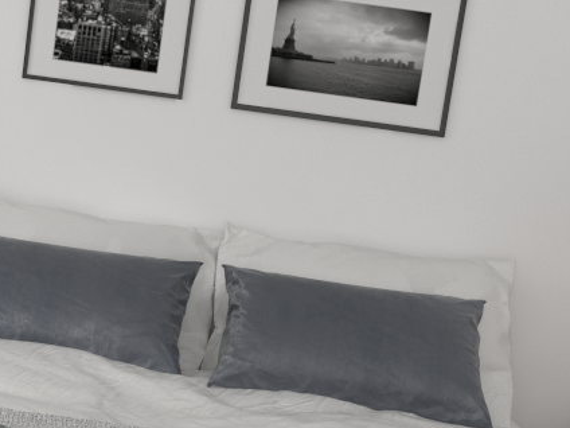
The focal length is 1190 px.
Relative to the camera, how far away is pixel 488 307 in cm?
386

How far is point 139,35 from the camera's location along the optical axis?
13.2ft

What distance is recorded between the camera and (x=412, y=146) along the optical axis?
4085mm

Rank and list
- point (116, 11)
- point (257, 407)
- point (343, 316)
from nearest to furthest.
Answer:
point (257, 407) < point (343, 316) < point (116, 11)

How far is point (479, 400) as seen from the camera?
3440mm

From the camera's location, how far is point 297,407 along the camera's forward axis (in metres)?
3.35

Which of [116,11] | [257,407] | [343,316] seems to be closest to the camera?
[257,407]

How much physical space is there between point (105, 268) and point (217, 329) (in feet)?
1.38

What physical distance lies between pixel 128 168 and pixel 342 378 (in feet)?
3.71

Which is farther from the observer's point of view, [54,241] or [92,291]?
[54,241]

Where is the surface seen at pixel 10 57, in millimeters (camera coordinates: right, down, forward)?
(-928, -529, 4016)

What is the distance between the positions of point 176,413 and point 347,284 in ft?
2.58

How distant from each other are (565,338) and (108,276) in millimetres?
1621

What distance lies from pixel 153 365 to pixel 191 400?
230 millimetres

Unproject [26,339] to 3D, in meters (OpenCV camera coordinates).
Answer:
(-0.75, 0.36, 3.39)

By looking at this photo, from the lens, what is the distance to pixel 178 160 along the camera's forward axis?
4058mm

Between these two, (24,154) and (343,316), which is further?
(24,154)

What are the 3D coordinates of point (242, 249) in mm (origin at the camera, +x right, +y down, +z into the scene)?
(-139, 117, 3904)

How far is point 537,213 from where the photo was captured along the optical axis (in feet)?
13.5

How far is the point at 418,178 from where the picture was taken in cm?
409

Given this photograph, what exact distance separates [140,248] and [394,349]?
2.93ft

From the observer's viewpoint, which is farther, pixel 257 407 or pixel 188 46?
pixel 188 46

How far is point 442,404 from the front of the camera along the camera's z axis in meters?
3.44
